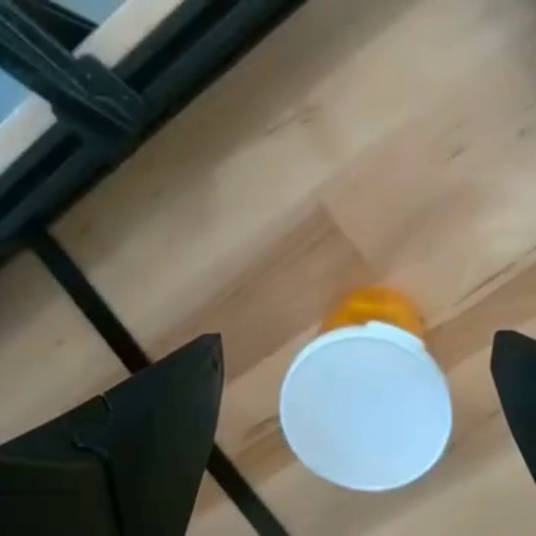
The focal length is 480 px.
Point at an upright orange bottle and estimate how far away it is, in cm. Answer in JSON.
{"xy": [368, 402], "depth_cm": 12.6}
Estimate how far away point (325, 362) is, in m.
0.127
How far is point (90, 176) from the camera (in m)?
0.188
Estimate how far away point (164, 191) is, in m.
0.195
